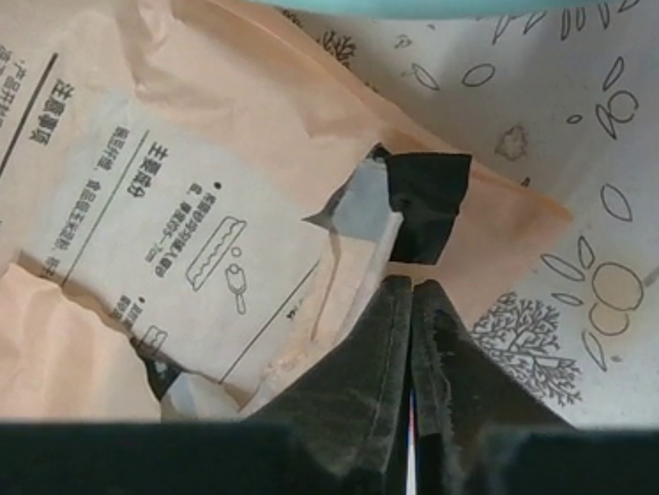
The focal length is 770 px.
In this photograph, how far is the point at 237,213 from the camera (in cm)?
18.9

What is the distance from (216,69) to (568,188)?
7.9 cm

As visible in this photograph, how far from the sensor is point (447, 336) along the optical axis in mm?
108

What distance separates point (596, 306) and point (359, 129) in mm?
63

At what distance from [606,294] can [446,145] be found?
0.046 meters

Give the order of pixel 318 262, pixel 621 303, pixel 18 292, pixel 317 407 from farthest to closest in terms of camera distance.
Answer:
pixel 18 292, pixel 318 262, pixel 621 303, pixel 317 407

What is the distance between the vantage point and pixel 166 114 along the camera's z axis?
176mm

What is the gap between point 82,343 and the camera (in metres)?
0.215

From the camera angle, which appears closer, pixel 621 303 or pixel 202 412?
pixel 621 303

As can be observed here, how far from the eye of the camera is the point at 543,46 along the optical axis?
0.147m

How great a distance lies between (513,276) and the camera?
16.2 cm

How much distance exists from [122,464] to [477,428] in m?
0.050

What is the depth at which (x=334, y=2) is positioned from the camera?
0.067 m

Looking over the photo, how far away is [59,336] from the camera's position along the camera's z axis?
21.3 centimetres

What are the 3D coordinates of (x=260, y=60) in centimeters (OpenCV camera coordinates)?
(-1.4, -4.0, 16.3)

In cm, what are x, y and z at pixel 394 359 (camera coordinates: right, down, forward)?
(0.9, 1.4, 10.0)

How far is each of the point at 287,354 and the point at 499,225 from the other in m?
0.071

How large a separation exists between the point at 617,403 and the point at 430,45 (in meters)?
0.088

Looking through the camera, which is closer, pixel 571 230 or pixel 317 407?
pixel 317 407

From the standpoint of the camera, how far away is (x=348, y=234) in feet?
0.518

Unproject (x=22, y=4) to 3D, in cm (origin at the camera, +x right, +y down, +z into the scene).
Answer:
(-6.6, -5.3, 17.0)

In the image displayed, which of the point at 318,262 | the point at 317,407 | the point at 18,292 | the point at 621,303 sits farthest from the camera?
the point at 18,292

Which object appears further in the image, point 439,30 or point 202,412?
point 202,412
